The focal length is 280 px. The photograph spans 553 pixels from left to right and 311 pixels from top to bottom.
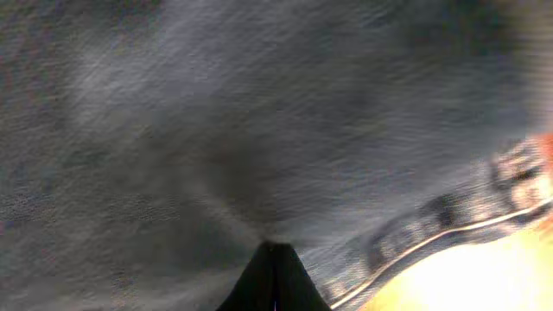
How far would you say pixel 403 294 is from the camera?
4.54 inches

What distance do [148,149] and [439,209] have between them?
0.108 meters

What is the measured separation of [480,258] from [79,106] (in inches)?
6.28

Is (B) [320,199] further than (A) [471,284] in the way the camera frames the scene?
No

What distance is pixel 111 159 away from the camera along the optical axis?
0.090m

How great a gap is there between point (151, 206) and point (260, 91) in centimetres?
5.3

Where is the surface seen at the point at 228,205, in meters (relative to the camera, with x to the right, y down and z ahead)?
(-0.016, 0.017, 0.097)

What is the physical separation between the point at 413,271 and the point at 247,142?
8.6 centimetres

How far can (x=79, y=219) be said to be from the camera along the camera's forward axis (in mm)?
93

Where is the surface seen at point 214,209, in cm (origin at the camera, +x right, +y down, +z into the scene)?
(-2.0, 1.9, 9.7)

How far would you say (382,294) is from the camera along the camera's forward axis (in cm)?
11.4

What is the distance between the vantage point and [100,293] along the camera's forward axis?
0.096 meters

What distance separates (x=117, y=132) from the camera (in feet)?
0.291

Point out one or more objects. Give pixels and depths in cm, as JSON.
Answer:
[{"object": "hem", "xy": [432, 233], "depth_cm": 10.6}]

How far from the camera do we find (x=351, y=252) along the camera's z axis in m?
0.108

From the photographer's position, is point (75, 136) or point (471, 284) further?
point (471, 284)

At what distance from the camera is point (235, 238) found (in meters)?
0.099
